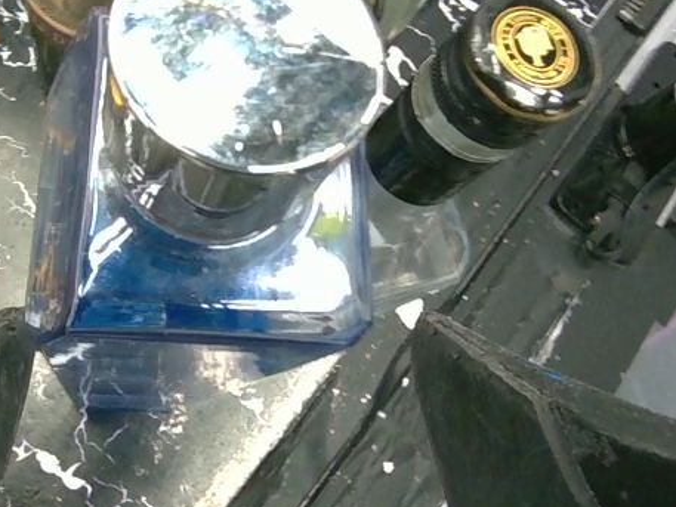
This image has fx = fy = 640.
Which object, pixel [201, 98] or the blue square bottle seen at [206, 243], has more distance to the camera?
blue square bottle seen at [206, 243]

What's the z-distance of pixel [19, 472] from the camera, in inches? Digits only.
12.3

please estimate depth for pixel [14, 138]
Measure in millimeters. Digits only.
359

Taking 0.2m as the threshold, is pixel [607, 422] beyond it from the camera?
no

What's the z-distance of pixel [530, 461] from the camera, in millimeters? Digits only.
99

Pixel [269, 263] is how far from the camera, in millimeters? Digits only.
101

